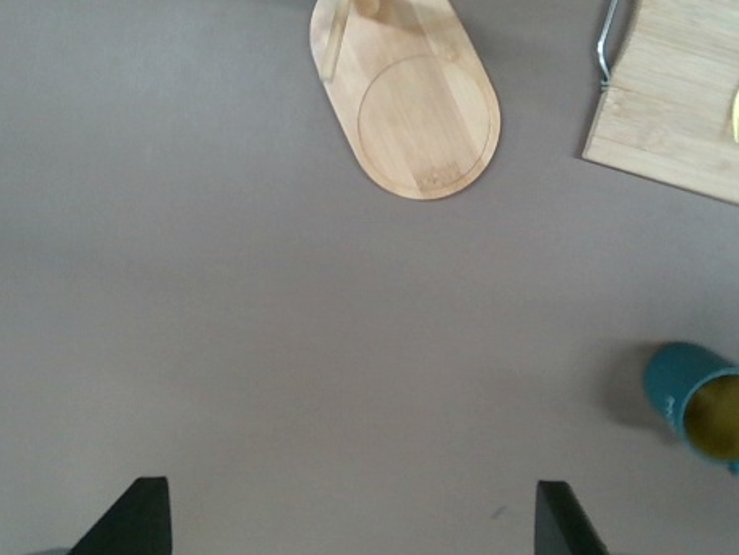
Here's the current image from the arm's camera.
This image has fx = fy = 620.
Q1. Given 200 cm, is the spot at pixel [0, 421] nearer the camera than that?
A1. yes

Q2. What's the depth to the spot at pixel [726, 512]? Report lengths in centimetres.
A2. ~61 cm

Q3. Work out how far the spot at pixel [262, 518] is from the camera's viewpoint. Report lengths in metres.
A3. ~0.65 m

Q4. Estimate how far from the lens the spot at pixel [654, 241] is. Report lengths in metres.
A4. ~0.57 m

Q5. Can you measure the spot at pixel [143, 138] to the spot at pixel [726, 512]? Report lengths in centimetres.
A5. ~68 cm

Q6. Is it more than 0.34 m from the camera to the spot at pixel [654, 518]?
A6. yes

